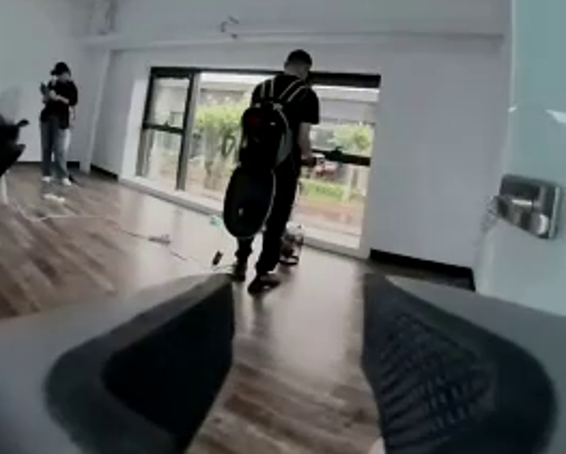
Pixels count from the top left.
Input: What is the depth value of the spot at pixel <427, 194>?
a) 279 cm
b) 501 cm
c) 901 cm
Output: a
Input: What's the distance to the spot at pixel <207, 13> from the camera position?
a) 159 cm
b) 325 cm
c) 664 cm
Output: b
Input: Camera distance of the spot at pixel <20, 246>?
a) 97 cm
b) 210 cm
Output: b
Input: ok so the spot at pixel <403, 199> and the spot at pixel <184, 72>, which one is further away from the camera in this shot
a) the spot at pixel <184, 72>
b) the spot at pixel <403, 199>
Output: a
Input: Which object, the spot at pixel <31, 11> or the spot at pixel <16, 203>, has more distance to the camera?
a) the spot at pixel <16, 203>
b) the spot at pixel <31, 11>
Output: b
